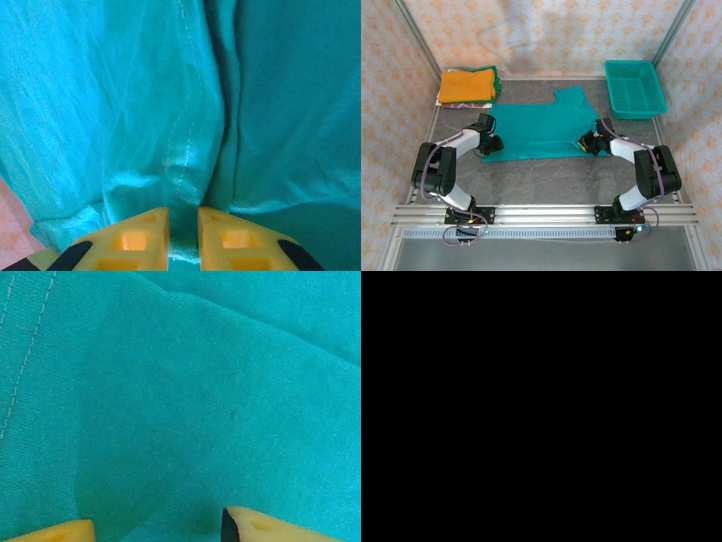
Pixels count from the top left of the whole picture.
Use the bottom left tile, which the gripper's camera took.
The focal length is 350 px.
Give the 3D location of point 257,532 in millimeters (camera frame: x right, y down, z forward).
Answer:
(17, 28, 79)

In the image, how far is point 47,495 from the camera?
8.5 cm

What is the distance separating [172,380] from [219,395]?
13mm

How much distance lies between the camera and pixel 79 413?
0.269 feet

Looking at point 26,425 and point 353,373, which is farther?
point 353,373

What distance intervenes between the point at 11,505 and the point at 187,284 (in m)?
0.068

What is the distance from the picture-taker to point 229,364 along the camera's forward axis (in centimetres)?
8.9

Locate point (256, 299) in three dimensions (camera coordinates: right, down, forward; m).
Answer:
(0.018, -0.026, 0.088)

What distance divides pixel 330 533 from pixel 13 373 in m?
0.102

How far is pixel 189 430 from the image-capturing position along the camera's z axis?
9.1cm

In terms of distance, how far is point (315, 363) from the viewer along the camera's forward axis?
9.6 cm

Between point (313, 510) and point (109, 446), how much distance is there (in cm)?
6.5

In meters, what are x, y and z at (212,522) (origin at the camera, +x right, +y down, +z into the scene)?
(0.009, 0.032, 0.100)

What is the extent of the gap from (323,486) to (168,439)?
5.1 centimetres

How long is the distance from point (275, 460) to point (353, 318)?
0.043 m

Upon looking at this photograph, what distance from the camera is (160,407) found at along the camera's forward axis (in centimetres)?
8.7

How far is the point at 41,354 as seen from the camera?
77 millimetres

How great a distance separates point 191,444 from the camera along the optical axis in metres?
0.092

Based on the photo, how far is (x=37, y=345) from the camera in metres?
0.076
